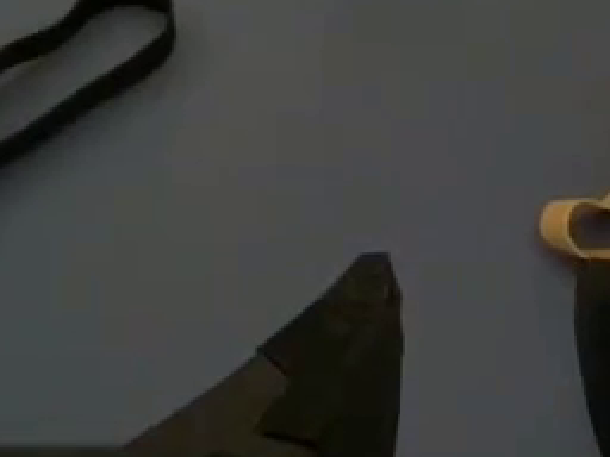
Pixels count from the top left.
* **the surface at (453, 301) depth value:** 28.3 cm
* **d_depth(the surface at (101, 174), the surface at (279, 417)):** 25.0 cm
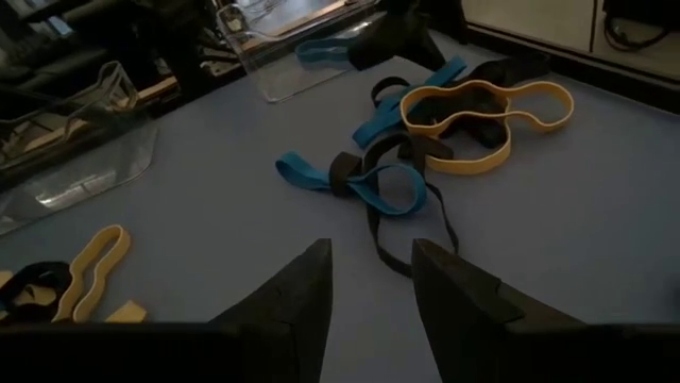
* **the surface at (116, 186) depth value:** 45.1 cm
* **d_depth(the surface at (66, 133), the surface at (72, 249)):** 15.2 cm
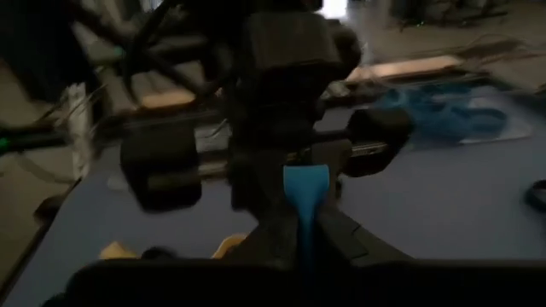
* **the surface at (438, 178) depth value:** 35.0 cm
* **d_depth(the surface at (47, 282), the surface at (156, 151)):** 13.4 cm
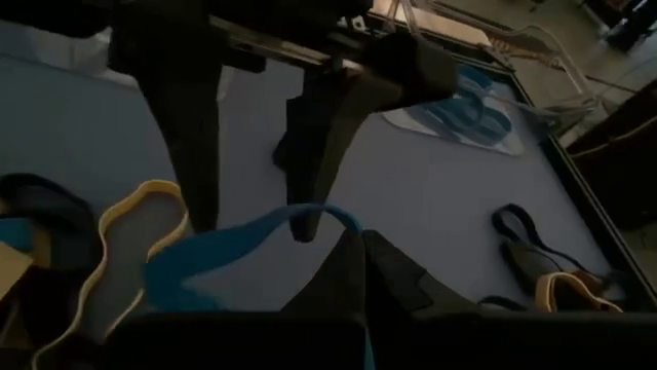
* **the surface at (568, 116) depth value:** 45.0 cm
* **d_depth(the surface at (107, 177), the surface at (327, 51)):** 9.7 cm
